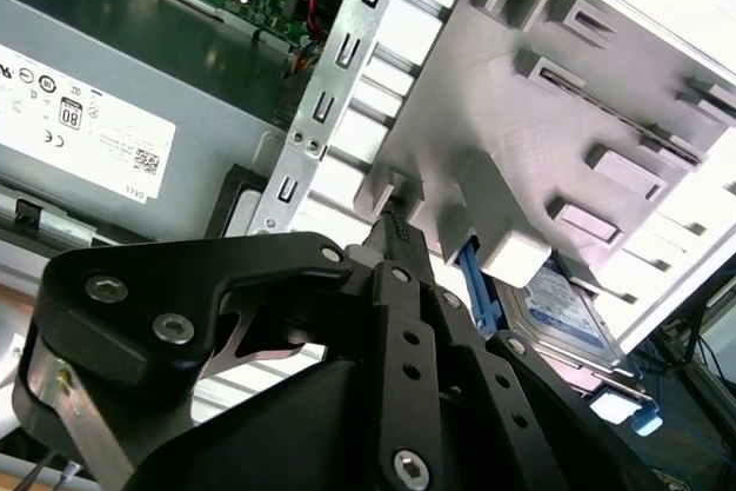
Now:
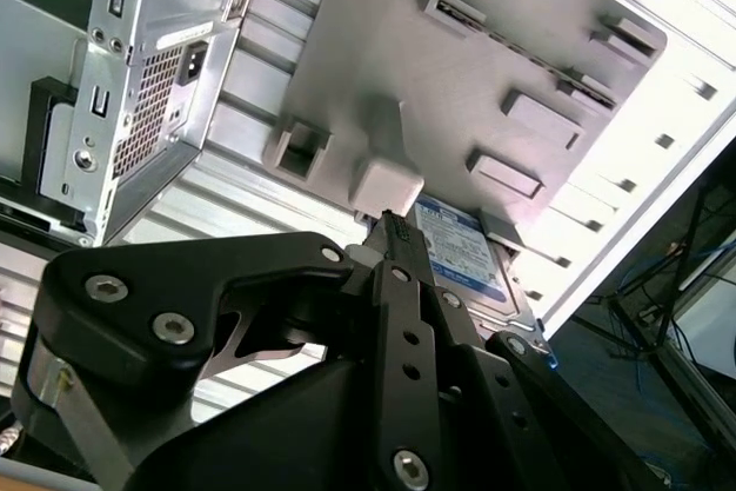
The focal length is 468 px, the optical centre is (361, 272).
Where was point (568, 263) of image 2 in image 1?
[634, 299]
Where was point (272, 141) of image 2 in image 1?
[365, 188]
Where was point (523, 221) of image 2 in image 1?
[597, 263]
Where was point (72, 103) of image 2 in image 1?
[261, 190]
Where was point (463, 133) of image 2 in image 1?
[549, 183]
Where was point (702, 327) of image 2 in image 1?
[728, 341]
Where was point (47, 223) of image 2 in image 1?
hidden
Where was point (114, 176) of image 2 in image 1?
hidden
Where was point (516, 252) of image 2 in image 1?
[595, 294]
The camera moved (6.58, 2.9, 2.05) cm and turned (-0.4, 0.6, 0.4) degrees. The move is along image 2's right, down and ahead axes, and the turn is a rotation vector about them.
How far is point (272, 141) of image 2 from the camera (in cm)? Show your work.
In image 1: (365, 188)
Lens distortion: small
With the camera's turn undone = (365, 188) rotated by (0.4, -0.6, -0.4) degrees = (360, 185)
Parallax in x = 360 − 272 = 88 px
Pixels from centre = 360 − 361 = -1 px
Depth = (focal length × move right − pixels from centre × move ahead) / parallax = (468 × 6.58 − (-1) × 2.05) / 88 = (3079.44 − (-2.05)) / 88 = 3081.49 / 88 = 35.0 cm
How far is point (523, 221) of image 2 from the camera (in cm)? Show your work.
In image 1: (597, 263)
Lens distortion: small
With the camera's turn undone = (597, 263) rotated by (0.4, -0.6, -0.4) degrees = (591, 258)
Parallax in x = 591 − 523 = 68 px
Pixels from centre = 591 − 361 = 230 px
Depth = (focal length × move right − pixels from centre × move ahead) / parallax = (468 × 6.58 − 230 × 2.05) / 68 = (3079.44 − 471.5) / 68 = 2607.94 / 68 = 38.4 cm
